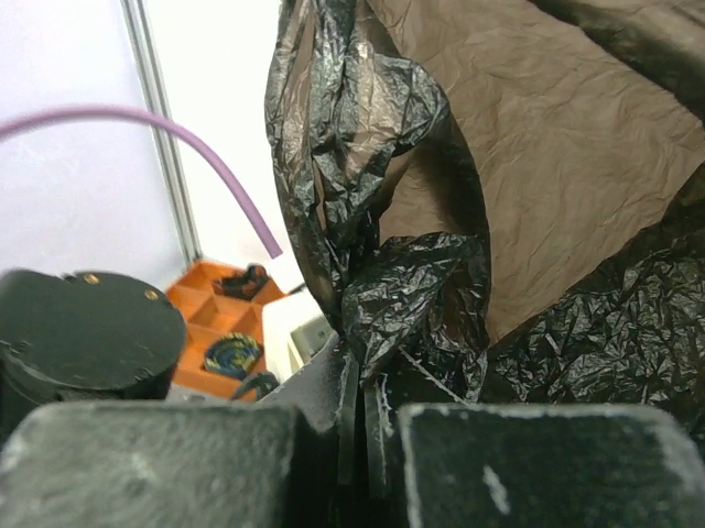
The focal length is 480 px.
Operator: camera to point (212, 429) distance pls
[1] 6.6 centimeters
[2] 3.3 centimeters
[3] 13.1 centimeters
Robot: 2
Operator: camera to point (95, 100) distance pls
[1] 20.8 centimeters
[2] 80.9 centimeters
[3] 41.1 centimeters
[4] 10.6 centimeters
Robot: 2
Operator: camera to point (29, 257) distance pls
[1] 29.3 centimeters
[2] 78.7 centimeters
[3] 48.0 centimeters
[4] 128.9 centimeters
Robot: 2
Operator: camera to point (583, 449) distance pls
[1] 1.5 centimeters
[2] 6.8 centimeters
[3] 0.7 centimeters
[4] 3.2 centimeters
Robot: 4
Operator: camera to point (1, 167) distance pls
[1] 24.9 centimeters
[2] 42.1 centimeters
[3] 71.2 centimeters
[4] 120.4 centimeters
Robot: 3
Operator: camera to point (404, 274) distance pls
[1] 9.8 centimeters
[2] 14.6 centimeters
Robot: 1
